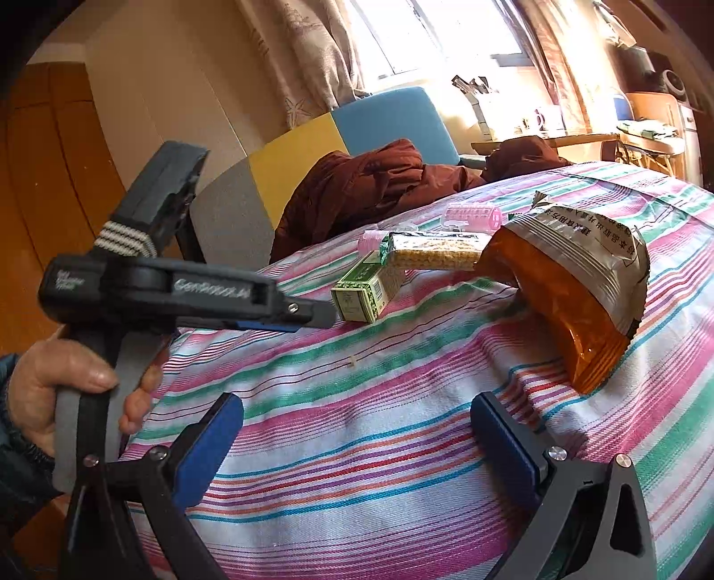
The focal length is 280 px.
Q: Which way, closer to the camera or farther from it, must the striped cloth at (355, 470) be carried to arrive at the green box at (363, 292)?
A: farther
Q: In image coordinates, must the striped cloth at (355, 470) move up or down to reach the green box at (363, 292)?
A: up
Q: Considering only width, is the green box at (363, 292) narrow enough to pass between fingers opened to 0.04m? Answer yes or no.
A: No.
